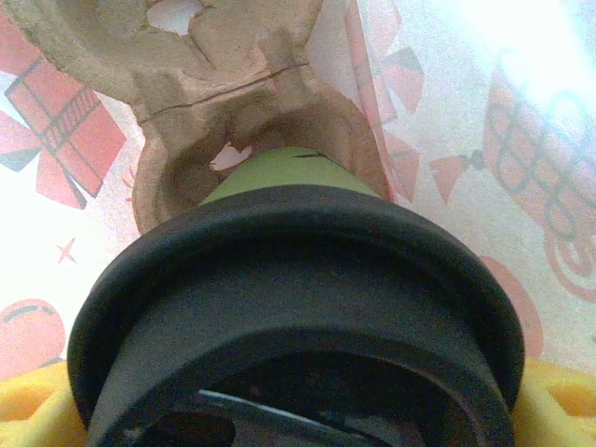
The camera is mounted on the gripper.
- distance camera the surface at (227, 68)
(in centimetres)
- 13.8 centimetres
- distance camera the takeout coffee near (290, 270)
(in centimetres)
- 5.7 centimetres
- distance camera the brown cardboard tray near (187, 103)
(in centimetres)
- 12.9 centimetres
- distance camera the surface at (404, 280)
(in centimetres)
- 6.2 centimetres
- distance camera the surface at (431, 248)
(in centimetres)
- 6.1 centimetres
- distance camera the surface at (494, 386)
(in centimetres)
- 5.6 centimetres
